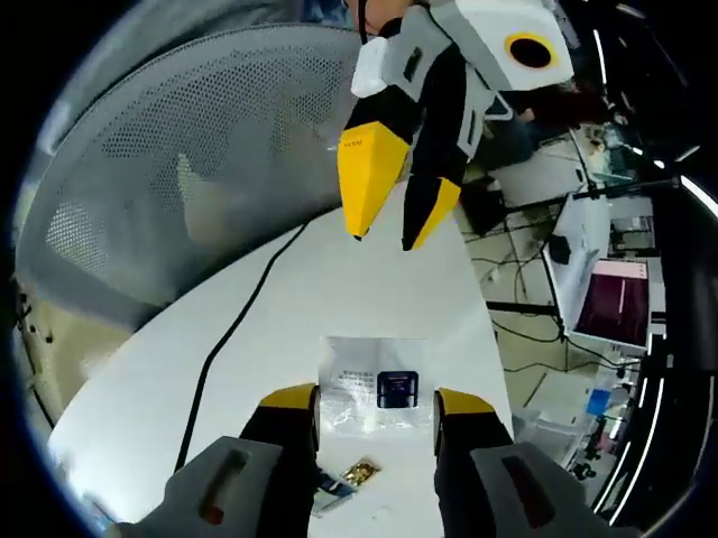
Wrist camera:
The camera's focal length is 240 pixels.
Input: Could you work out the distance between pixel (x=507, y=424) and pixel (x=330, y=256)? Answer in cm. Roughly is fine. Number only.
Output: 72
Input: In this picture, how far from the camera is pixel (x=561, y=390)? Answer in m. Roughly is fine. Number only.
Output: 1.79
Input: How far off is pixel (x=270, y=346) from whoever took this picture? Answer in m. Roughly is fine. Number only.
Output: 0.27
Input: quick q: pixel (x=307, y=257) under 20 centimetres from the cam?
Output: nope
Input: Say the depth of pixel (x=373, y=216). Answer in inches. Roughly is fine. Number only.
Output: 4
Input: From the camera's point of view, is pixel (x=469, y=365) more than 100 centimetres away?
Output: nope
